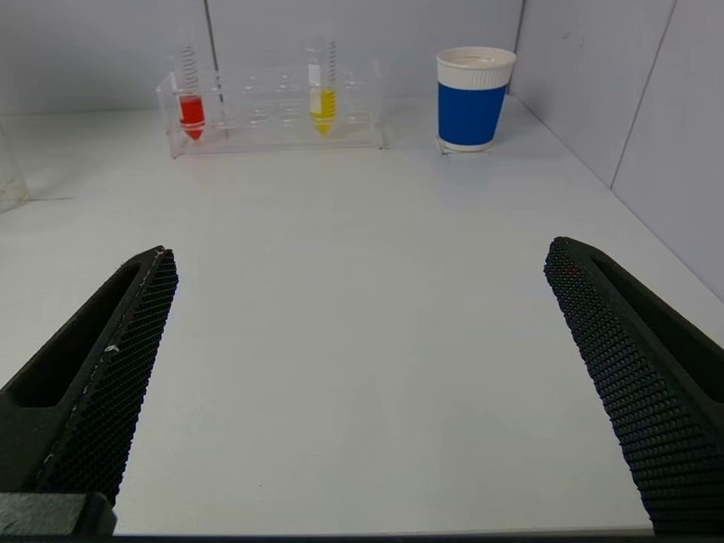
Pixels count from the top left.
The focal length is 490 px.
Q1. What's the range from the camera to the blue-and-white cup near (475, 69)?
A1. 46.3 cm

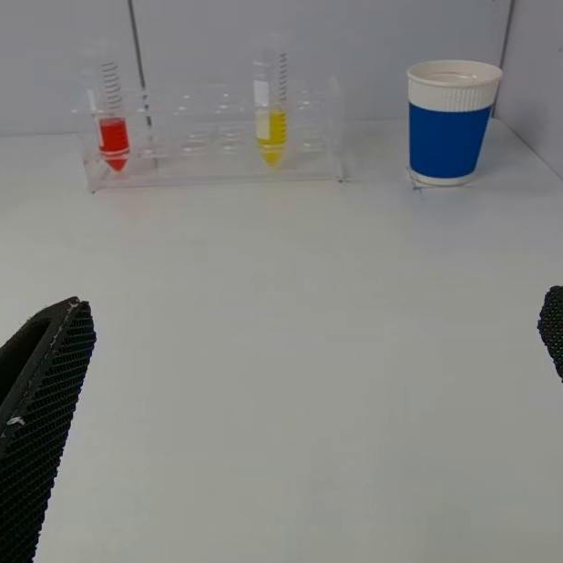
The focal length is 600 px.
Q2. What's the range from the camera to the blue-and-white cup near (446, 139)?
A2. 49.7 cm

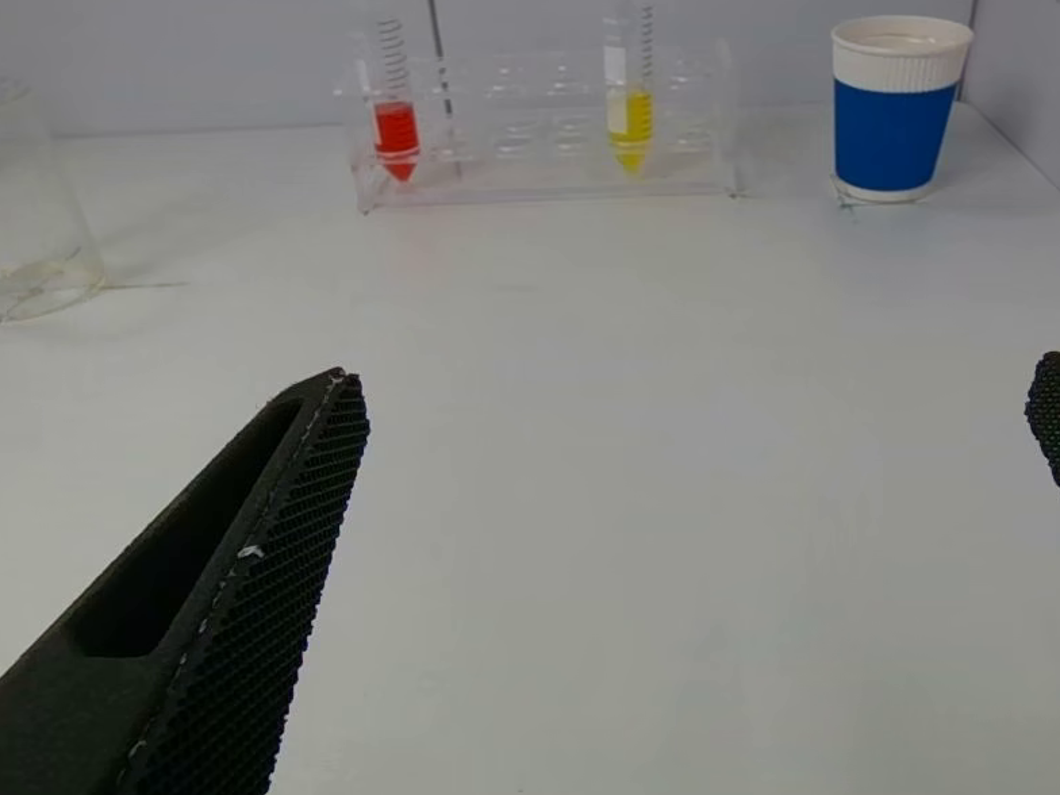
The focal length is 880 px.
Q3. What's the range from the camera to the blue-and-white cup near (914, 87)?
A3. 47.7 cm

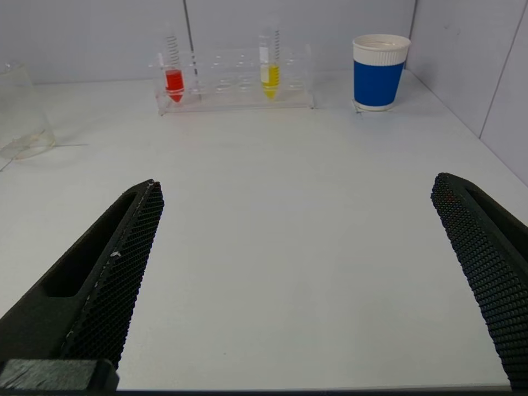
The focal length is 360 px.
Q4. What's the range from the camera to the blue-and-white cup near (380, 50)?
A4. 46.3 cm

